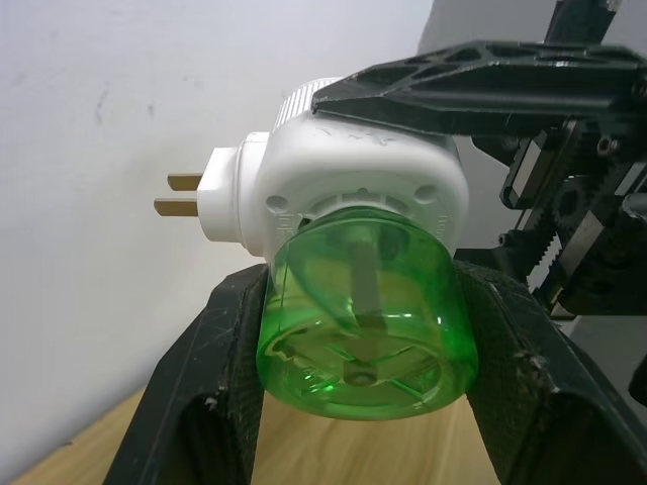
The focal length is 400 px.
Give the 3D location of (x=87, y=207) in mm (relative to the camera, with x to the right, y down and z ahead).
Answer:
(-120, -17, 203)

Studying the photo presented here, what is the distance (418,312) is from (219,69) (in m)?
0.237

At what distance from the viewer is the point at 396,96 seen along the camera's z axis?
0.086 m

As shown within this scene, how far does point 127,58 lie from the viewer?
0.647 feet

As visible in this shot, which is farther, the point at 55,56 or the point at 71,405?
the point at 71,405

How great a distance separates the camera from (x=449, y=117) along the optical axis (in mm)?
85

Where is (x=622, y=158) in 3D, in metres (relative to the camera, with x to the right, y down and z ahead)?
(0.070, -0.019, 0.091)

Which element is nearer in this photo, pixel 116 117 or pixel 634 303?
pixel 634 303

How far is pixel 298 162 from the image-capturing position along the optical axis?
8.8cm

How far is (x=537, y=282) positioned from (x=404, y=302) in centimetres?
8.1

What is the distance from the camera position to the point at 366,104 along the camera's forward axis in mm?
88

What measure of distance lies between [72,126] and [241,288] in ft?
0.518

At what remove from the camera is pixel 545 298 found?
0.400 ft

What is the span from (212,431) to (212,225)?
5.7 centimetres

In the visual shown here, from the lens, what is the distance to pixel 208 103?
0.255 metres

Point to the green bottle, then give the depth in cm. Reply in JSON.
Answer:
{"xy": [367, 312], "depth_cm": 6.9}

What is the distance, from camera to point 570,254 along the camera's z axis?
0.351 ft
